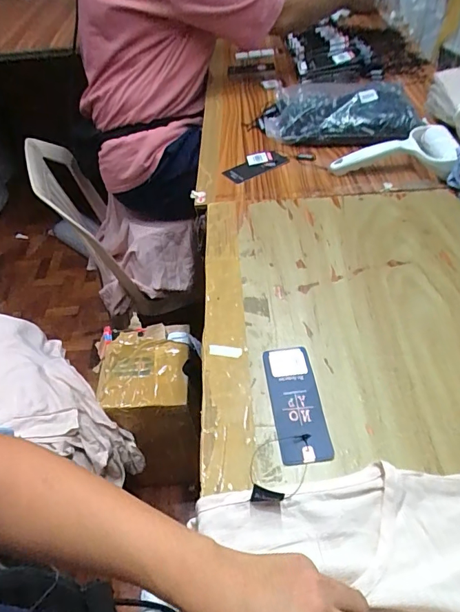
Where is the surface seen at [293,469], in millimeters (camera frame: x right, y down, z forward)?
(54, 139, 371)

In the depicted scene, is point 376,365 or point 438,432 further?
point 376,365

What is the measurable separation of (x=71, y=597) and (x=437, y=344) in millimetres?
419

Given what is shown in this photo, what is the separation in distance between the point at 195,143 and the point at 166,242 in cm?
24.8

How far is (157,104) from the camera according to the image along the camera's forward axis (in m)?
0.912

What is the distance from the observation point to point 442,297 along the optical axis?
492mm

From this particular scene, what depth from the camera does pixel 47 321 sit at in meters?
1.747

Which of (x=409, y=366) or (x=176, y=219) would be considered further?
(x=176, y=219)

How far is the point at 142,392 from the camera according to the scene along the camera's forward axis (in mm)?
965

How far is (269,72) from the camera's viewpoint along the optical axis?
1028 mm

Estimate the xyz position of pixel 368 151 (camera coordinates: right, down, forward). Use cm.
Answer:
(21.1, -23.6, 66.5)

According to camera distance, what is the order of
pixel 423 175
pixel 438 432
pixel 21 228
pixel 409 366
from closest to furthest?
pixel 438 432
pixel 409 366
pixel 423 175
pixel 21 228

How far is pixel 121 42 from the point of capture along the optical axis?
2.785 feet

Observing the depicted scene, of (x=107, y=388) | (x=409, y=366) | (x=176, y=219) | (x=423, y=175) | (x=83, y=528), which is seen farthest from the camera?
(x=176, y=219)

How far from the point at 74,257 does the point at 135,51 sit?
1237mm

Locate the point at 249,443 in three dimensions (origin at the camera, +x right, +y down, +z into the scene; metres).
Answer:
(0.017, 0.121, 0.384)

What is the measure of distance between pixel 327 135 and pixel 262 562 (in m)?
0.655

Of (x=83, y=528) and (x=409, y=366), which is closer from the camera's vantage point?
(x=83, y=528)

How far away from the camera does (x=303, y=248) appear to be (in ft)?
1.825

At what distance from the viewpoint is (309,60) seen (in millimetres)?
962

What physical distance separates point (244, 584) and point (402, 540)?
5.20 inches

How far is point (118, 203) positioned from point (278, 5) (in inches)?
22.13

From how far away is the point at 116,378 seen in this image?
0.981 m
